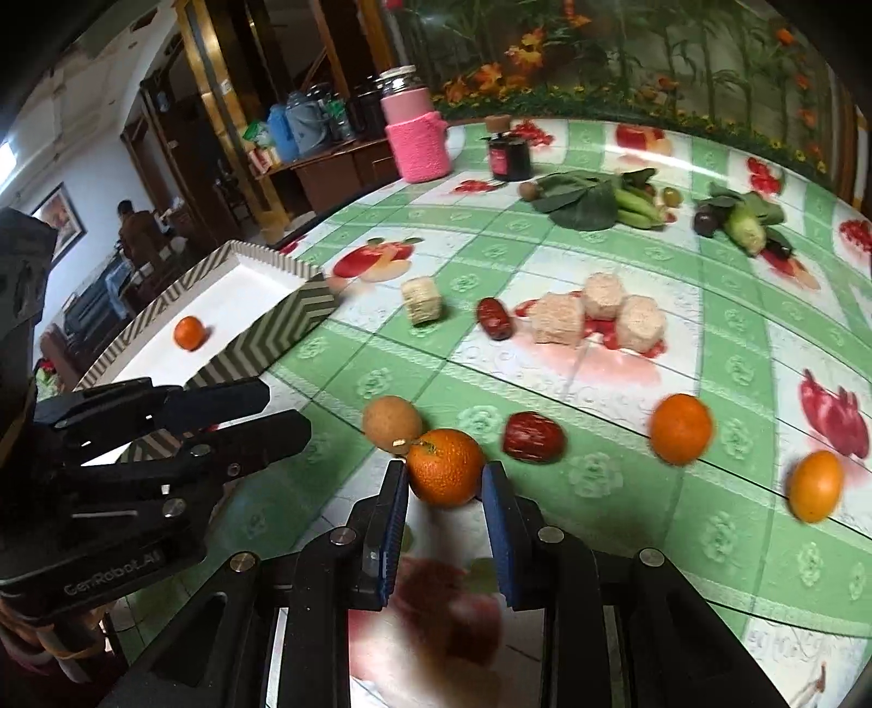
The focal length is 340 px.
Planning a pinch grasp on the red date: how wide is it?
Approx. 0.027 m
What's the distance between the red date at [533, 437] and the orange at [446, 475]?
Approx. 0.041 m
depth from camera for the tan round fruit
Approx. 0.142 m
